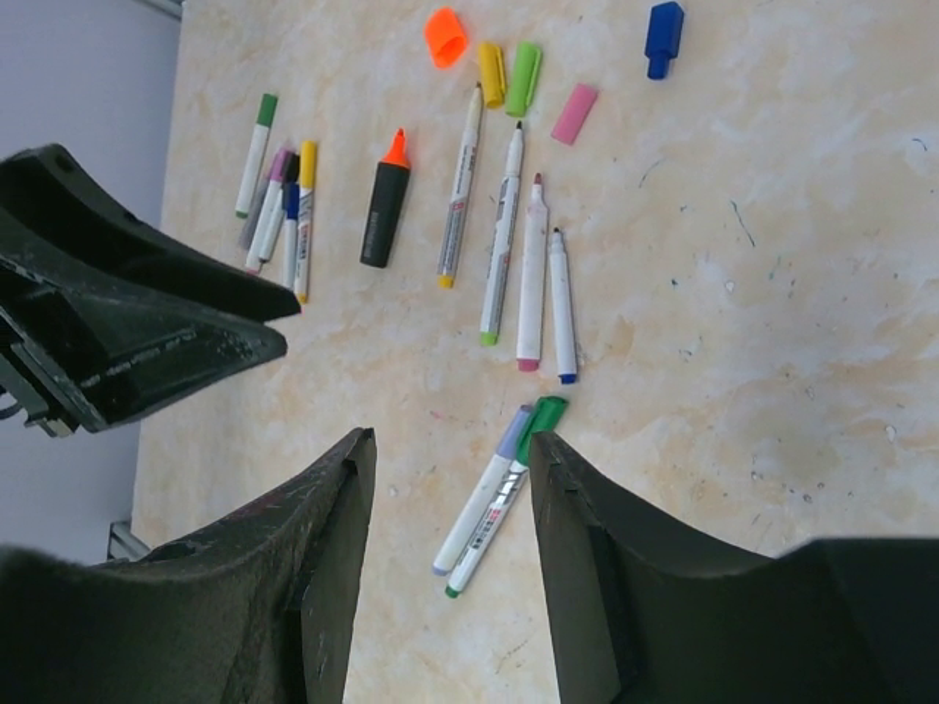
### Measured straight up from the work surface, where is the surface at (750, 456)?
It's 0.000 meters up.

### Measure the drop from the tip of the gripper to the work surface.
I'd estimate 0.156 meters.

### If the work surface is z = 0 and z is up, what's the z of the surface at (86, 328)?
Its height is 0.202 meters.

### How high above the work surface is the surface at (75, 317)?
Its height is 0.206 meters.

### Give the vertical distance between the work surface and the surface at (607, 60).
Its height is 0.000 meters.

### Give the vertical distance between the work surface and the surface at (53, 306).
It's 0.214 meters up.

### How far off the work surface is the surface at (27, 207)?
It's 0.220 meters up.

